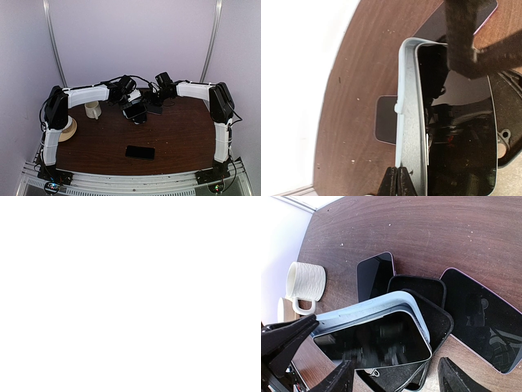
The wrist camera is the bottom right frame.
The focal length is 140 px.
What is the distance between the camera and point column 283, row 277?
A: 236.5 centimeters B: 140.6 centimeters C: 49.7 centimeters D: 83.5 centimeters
C

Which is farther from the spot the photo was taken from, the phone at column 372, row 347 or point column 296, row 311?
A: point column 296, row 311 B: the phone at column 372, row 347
A

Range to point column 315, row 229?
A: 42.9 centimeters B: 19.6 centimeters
A

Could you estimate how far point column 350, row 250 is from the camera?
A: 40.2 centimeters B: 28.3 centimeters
B

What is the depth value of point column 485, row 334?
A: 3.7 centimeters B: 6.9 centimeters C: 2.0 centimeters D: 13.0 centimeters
D

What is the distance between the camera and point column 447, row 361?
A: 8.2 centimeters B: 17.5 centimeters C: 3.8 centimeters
A

